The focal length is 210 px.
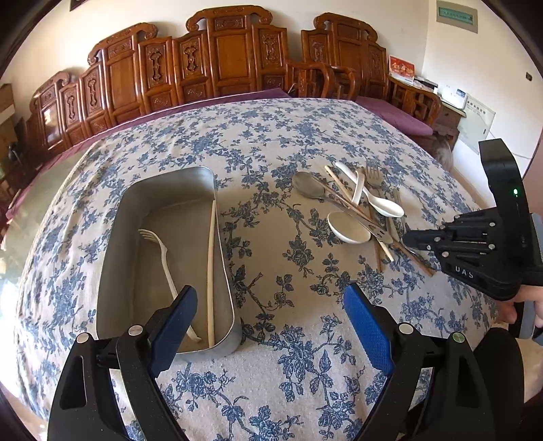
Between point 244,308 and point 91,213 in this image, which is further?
point 91,213

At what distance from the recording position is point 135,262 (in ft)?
0.691

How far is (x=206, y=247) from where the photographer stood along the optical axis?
0.748ft

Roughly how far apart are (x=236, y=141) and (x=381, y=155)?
304 mm

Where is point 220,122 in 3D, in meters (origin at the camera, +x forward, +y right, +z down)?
(0.470, -0.129, -0.277)

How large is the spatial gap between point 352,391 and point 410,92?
5.306 feet

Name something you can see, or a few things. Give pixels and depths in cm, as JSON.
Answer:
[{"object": "cream chopstick", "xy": [211, 271], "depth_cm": 20.7}, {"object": "purple cushioned bench", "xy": [397, 115], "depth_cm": 89.7}, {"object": "grey metal tray", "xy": [114, 258], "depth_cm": 16.7}, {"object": "white plastic fork", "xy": [163, 251], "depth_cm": 20.9}]

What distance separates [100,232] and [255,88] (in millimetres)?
1225

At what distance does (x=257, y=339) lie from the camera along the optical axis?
16.8cm

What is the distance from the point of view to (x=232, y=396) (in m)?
0.132

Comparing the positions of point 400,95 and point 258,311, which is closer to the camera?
point 258,311

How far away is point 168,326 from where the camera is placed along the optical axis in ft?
0.250

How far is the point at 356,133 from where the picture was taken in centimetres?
44.3

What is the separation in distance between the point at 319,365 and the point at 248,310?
0.084 meters

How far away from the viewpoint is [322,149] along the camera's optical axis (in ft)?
1.229

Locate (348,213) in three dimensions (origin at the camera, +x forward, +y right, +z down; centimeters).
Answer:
(25.0, 9.7, -2.2)

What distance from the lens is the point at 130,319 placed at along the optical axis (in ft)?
0.535

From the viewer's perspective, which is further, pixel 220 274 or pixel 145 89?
pixel 145 89
